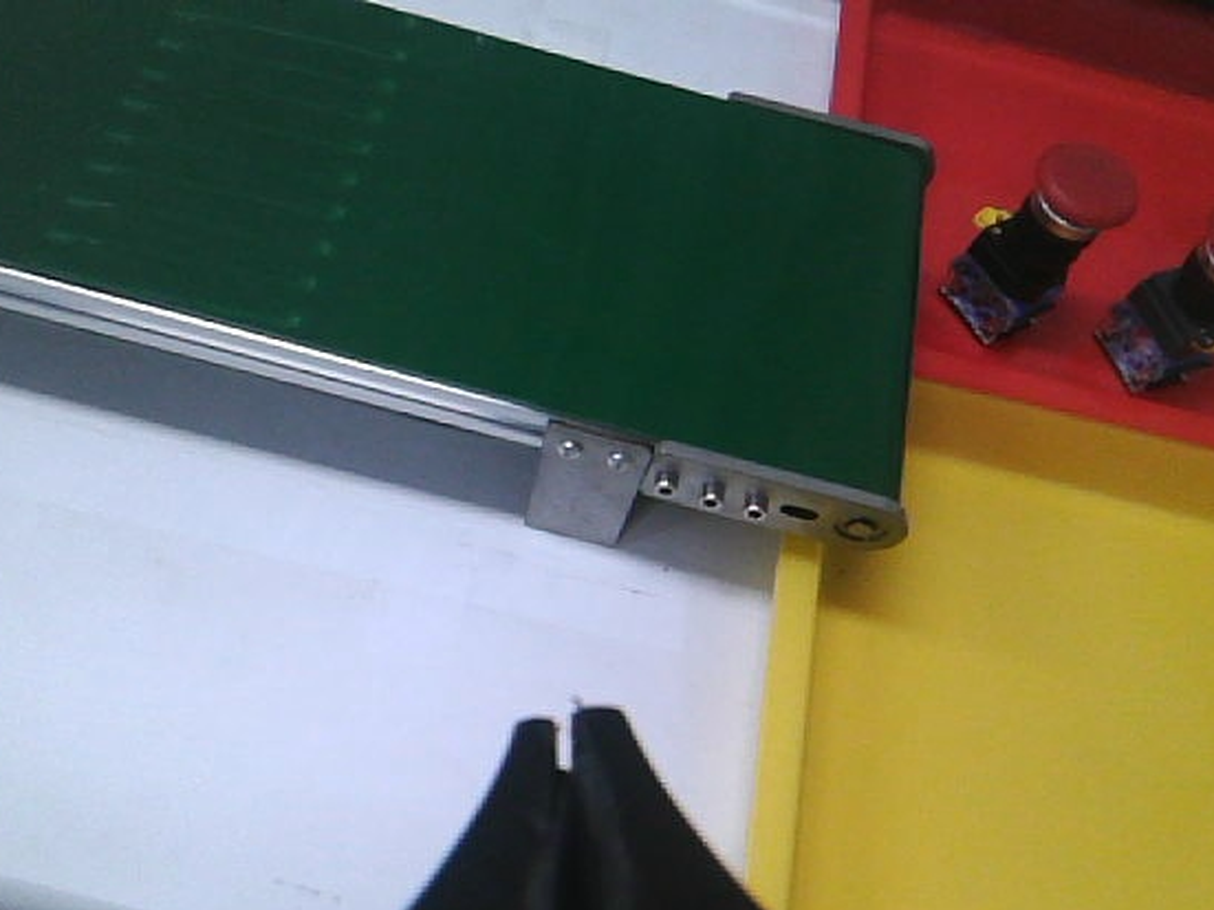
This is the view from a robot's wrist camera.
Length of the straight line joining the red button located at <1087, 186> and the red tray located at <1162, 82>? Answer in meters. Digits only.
0.206
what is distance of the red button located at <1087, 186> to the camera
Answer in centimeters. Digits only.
38.9
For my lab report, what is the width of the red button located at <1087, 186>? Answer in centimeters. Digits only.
3.6
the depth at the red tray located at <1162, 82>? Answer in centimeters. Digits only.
53.7
